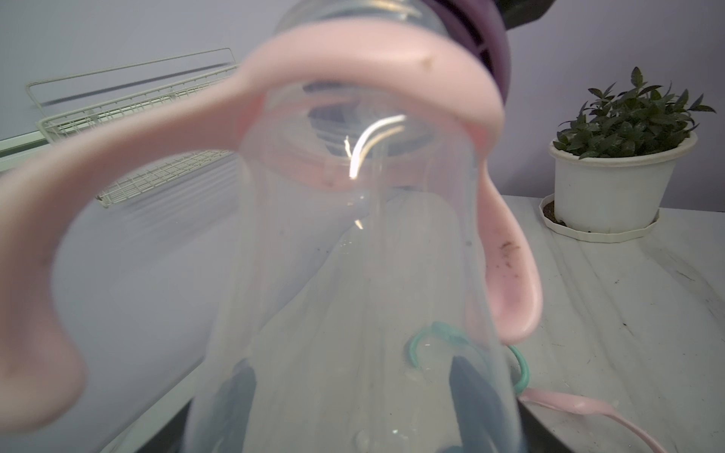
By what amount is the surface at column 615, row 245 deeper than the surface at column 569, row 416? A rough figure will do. 16 centimeters.
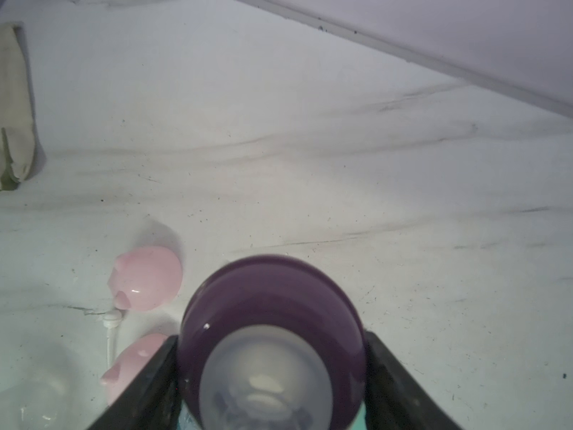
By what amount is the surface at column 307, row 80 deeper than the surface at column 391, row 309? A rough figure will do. 4 centimeters.
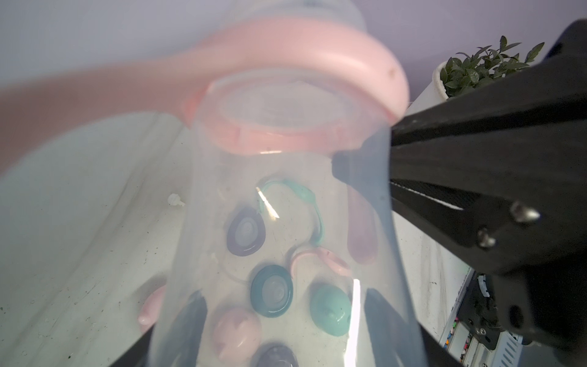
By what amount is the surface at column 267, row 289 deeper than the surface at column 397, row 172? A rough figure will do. 12 centimeters.
